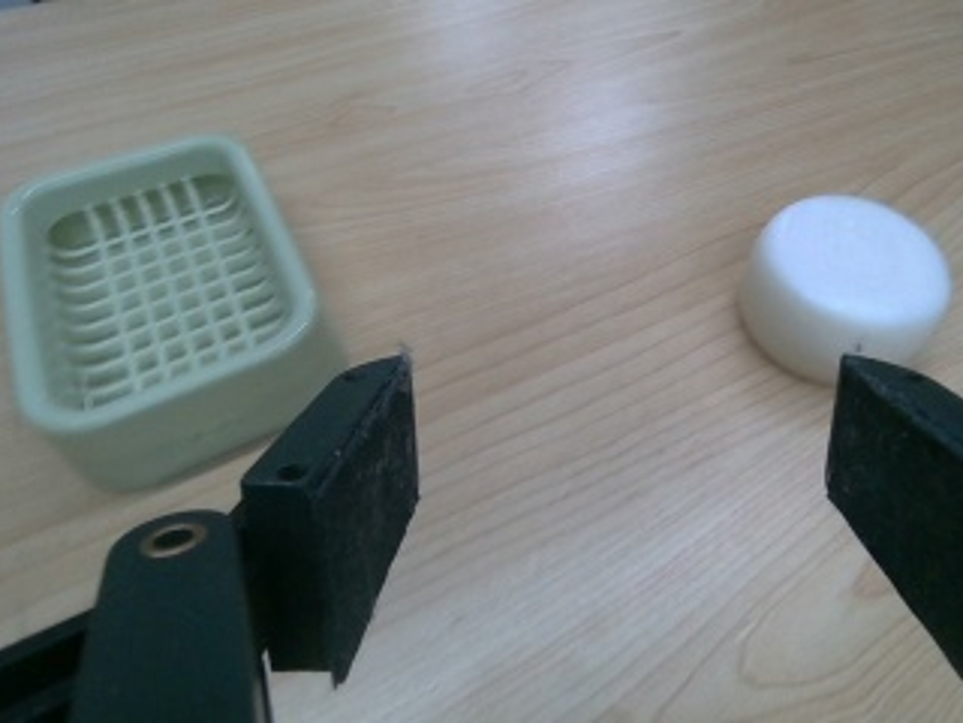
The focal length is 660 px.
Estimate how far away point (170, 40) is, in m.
0.349
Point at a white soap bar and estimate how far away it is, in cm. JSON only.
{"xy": [847, 287], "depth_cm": 20.4}
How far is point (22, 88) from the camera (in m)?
0.320
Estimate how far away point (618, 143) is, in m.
0.306
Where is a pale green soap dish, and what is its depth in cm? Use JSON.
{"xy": [176, 353], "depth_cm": 21.2}
